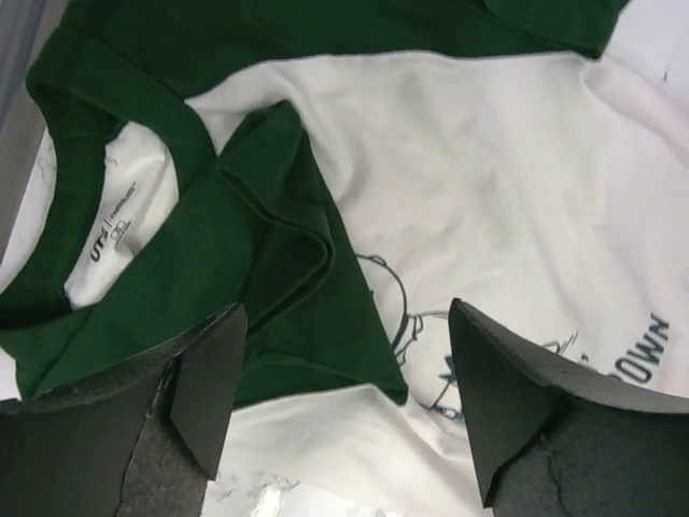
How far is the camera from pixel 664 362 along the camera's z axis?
0.35 meters

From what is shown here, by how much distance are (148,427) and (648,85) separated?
13.88 inches

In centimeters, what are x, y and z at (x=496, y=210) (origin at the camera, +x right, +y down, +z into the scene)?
(10.1, -3.4, 29.1)

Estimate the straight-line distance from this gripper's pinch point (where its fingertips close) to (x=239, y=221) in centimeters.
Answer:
12.7

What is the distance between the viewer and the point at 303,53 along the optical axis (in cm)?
24.6

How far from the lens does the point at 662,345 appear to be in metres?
0.34

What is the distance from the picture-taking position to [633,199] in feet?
1.00

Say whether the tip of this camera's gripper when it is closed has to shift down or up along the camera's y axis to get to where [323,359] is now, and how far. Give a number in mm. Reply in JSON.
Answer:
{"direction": "down", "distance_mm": 50}

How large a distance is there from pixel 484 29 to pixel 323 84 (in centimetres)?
10.6

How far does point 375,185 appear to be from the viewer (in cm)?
27.3

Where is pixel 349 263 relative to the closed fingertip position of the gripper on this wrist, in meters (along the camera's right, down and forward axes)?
(0.001, -0.016, 0.126)

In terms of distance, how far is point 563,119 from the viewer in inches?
11.10

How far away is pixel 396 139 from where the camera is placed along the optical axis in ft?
0.88

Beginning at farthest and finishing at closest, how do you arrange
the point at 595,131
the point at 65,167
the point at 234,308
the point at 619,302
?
the point at 619,302
the point at 595,131
the point at 65,167
the point at 234,308

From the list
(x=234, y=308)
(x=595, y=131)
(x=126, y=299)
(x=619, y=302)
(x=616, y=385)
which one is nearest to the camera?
(x=616, y=385)

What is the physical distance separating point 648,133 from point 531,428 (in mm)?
301

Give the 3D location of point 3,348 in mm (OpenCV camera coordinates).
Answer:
(-204, 52, 245)

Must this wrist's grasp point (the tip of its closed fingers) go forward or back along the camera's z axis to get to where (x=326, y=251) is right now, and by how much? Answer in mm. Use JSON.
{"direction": "forward", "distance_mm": 87}

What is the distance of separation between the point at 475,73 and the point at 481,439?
23.0 cm

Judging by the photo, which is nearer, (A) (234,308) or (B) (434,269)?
(A) (234,308)

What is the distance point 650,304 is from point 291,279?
28.6cm

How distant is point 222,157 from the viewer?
234mm

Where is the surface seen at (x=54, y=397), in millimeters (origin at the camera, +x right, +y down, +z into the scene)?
(-50, 23, 70)

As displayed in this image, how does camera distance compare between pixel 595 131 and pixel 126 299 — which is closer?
pixel 126 299

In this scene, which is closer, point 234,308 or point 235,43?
point 234,308

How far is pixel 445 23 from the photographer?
253 millimetres

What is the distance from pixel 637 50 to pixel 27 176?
0.39m
